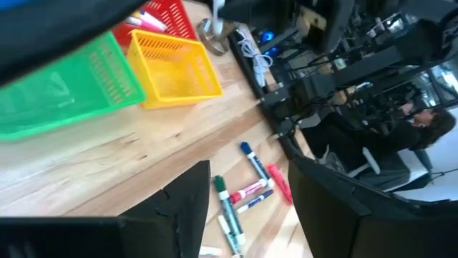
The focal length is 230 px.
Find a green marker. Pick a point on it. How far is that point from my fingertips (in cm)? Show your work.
Where the fingertips would meet: at (252, 172), depth ≈ 11.0 cm
Green marker: at (231, 218), depth ≈ 39.3 cm
Forward = object depth - fingertip depth = 39.3 - 11.0 = 28.3 cm
Right of the fingertips ≈ -0.8 cm
Down from the fingertips ≈ 12.8 cm
Distance = √(forward² + right² + down²) = √(28.3² + (-0.8)² + 12.8²) = 31.1 cm
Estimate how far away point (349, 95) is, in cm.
188.1
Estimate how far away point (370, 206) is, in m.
0.063
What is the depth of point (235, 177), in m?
0.461
